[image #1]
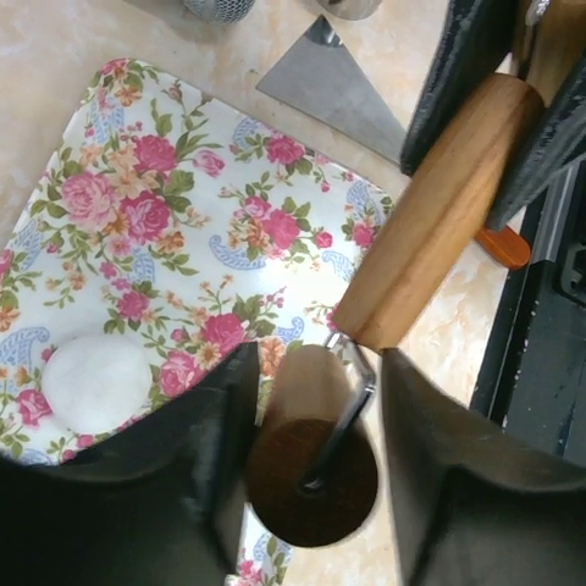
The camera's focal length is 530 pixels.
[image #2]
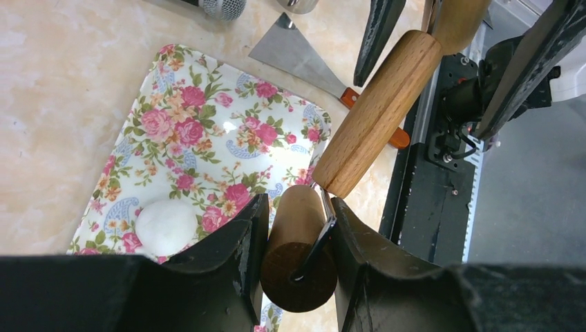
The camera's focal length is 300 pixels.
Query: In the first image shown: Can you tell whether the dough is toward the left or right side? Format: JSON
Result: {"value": "left"}
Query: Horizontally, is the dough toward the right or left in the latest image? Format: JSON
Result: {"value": "left"}
